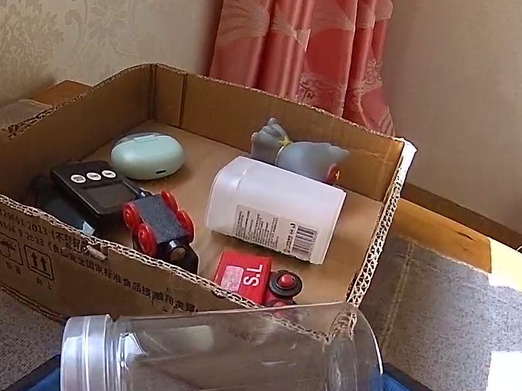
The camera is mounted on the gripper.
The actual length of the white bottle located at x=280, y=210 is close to 8.2 cm.
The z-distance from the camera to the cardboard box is 25.5 cm.
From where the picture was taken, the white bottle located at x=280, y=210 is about 30.9 cm away.
